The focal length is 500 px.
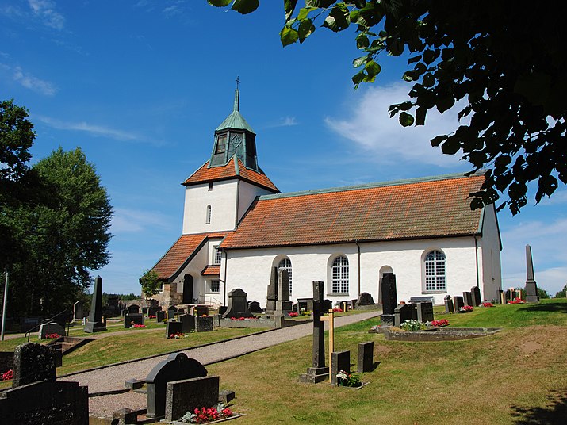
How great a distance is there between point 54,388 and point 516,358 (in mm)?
9163

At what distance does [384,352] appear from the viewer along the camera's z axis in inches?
510

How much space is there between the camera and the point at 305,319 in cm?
2305

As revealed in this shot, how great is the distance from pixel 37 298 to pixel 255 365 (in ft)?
110

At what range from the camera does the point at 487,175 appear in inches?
239

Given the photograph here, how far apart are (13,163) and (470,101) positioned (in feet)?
93.7

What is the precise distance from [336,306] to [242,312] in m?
7.60

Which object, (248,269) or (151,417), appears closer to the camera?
(151,417)

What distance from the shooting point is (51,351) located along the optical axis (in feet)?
27.3

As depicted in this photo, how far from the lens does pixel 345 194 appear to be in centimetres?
3621

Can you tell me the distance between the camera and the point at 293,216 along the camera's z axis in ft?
119

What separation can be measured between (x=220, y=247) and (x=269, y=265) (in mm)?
4565

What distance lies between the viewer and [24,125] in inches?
1116

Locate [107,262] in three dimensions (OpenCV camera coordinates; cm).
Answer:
(-1647, 472, 4691)

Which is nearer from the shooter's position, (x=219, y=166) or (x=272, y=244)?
(x=272, y=244)

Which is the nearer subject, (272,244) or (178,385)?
(178,385)

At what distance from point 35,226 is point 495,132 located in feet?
139

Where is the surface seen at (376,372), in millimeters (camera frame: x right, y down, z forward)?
(2178, 3749, 11652)

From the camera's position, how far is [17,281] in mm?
39009

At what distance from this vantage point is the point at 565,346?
10.9m

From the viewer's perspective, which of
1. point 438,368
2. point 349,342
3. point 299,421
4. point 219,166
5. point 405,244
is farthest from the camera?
point 219,166

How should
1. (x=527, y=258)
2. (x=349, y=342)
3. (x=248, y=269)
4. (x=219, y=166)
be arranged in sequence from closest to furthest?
(x=349, y=342)
(x=527, y=258)
(x=248, y=269)
(x=219, y=166)

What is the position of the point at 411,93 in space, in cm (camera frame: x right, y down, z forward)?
(130, -120, 501)
